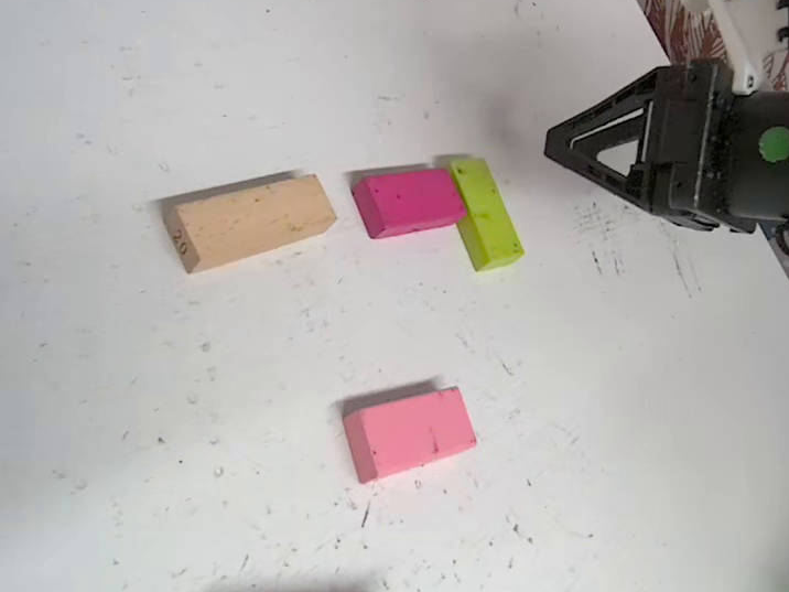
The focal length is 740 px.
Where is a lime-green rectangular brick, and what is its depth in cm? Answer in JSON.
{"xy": [484, 230], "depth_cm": 41.9}
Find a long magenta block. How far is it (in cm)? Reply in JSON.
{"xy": [403, 203], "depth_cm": 39.0}
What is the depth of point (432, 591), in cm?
33.0
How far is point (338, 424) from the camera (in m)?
0.333
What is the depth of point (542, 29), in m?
0.577
